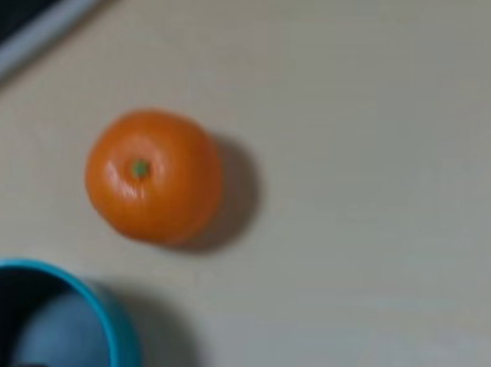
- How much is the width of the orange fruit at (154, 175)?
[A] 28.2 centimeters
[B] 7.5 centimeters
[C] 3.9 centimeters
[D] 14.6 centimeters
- [B] 7.5 centimeters
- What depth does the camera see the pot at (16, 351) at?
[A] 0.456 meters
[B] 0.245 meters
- [A] 0.456 meters
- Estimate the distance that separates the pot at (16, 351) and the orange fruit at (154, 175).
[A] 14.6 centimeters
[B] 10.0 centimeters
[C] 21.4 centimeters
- [A] 14.6 centimeters
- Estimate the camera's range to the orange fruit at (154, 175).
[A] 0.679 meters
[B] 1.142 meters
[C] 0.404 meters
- [C] 0.404 meters
